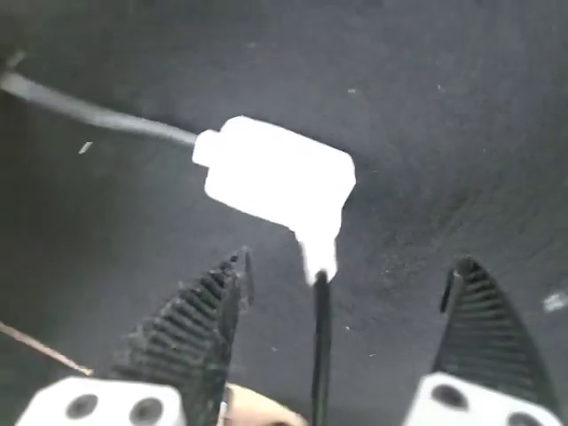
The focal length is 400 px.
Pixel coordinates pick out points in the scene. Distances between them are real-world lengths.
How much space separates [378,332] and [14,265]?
18.0cm

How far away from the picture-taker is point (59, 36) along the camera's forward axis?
0.469 feet

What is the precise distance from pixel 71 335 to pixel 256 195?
13.7 cm

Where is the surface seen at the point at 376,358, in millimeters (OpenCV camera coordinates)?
(51, 78, 209)

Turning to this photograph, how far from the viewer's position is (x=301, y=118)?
0.498ft

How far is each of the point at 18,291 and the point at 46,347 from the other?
0.039 meters

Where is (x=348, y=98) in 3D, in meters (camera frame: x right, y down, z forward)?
(0.025, -0.040, 0.147)

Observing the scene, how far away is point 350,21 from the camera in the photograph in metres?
0.134

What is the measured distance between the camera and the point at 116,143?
0.530 feet

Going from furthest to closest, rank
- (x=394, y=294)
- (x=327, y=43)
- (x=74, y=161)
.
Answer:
(x=394, y=294) → (x=74, y=161) → (x=327, y=43)

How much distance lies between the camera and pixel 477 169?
0.516ft

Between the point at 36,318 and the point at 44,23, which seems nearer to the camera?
the point at 44,23

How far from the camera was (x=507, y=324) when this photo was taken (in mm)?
90

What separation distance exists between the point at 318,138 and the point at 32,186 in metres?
0.123

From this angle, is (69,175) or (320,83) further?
(69,175)

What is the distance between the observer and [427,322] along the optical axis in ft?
0.642

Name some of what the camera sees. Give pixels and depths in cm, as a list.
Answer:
- white plug (276, 177): 15.4 cm

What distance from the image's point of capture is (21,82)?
0.498 ft
